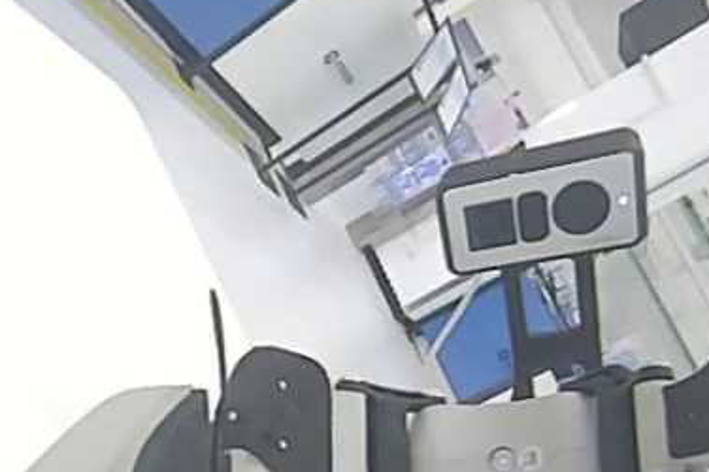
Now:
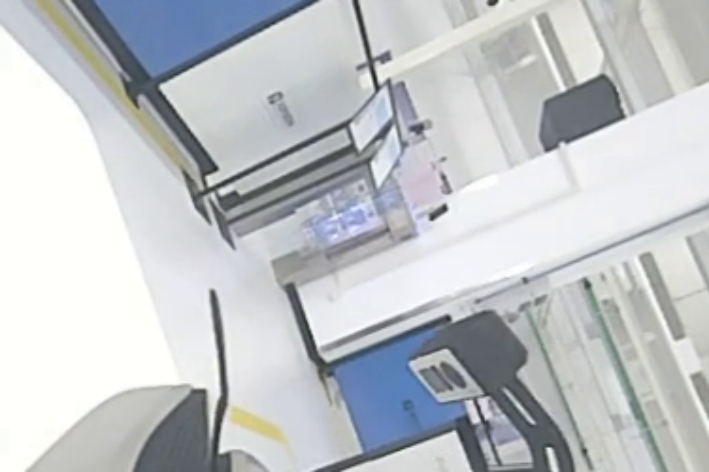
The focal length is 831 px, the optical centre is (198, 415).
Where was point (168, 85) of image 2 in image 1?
[222, 62]
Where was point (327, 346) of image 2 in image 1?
[412, 304]
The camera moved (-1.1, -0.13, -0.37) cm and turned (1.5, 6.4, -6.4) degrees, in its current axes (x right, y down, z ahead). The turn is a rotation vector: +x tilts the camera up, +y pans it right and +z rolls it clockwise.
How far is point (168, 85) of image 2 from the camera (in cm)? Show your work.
Match in image 1: (222, 62)
Lens distortion: small
With the camera's turn undone = (222, 62) rotated by (-1.5, -6.4, 6.4) degrees = (167, 87)
Parallax in y = 87 − 85 = 2 px, too small to triangulate
Depth by eye ≈ 278.8 cm
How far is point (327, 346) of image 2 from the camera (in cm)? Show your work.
Match in image 1: (412, 304)
Lens distortion: small
With the camera's turn undone = (412, 304) rotated by (-1.5, -6.4, 6.4) degrees = (325, 347)
Parallax in x = 325 − 327 = -2 px, too small to triangulate
Depth by eye ≈ 403.1 cm
